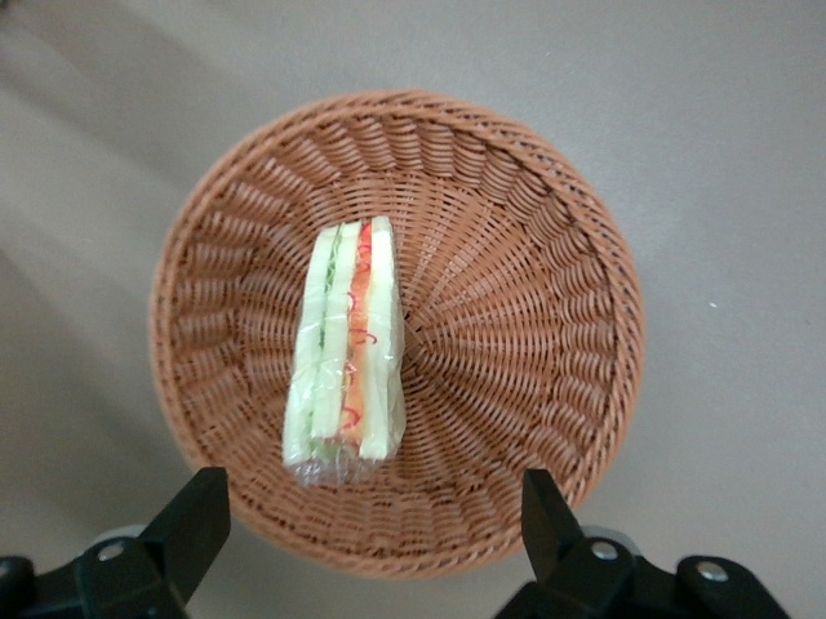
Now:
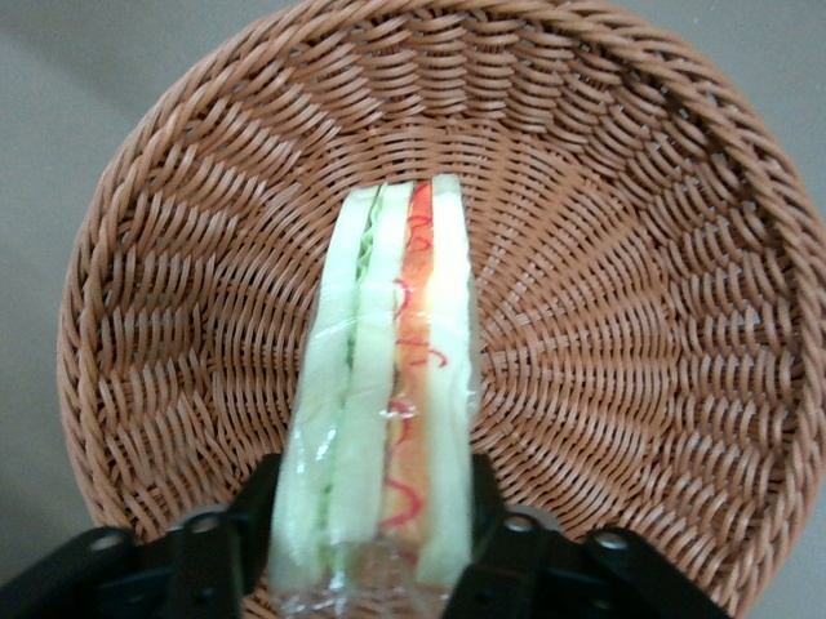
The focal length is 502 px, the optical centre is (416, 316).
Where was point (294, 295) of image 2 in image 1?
[293, 299]
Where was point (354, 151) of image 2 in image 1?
[324, 199]
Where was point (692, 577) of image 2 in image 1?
[561, 471]
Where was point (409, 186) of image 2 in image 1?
[359, 224]
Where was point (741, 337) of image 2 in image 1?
[588, 311]
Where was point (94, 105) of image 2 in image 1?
[153, 179]
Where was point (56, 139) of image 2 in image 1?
[131, 205]
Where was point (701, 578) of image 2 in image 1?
[565, 471]
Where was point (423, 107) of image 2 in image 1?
[367, 167]
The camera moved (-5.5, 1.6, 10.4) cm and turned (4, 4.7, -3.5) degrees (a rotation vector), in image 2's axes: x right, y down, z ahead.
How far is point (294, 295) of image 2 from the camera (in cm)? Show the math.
Same point in image 1: (293, 299)
Lens distortion: small
With the camera's turn undone = (293, 299) rotated by (-4, -4.7, 3.5) degrees = (249, 325)
Disparity in x = 249 − 294 = -45 px
Pixels from centre = 249 − 416 = -167 px
Depth = (focal length × move right − pixels from centre × move ahead) ÷ disparity = (502 × (-5.5) − (-167) × 10.4) ÷ (-45) = (-2761 − (-1736.8)) ÷ (-45) = -1024.2 ÷ (-45) = 22.8 cm
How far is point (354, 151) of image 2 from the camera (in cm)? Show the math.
Same point in image 1: (324, 199)
Lens distortion: small
With the camera's turn undone = (324, 199) rotated by (-4, -4.7, 3.5) degrees = (289, 227)
Disparity in y = 227 − 151 = 76 px
Pixels from centre = 227 − 316 = -89 px
Depth = (focal length × move down − pixels from centre × move ahead) ÷ disparity = (502 × 1.6 − (-89) × 10.4) ÷ 76 = (803.2 − (-925.6)) ÷ 76 = 1728.8 ÷ 76 = 22.7 cm
